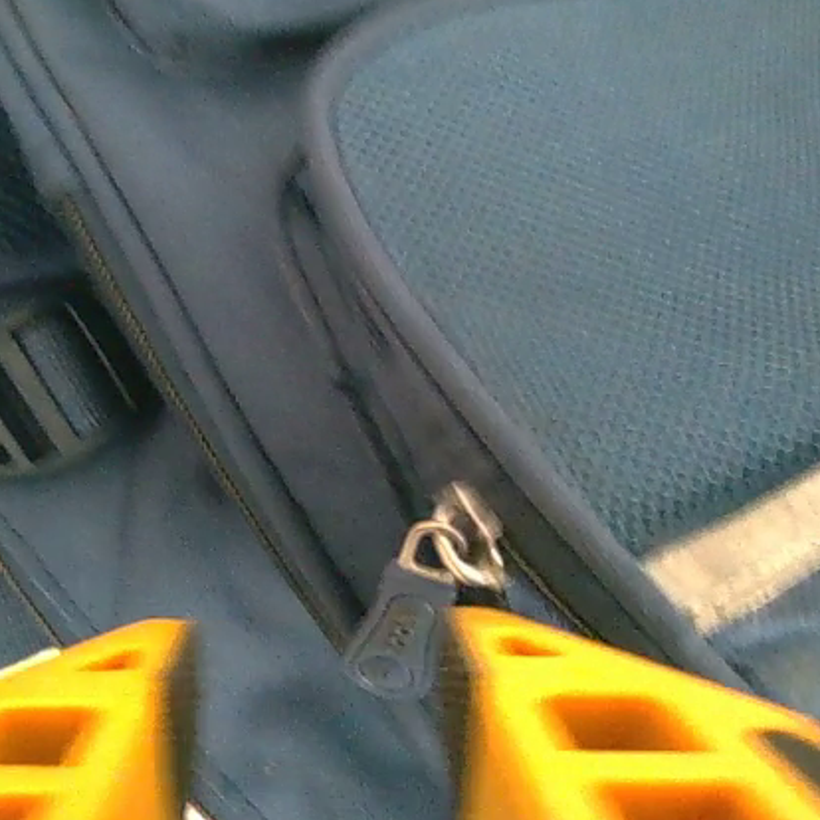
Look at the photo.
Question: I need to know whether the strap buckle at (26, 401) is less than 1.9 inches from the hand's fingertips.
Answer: No

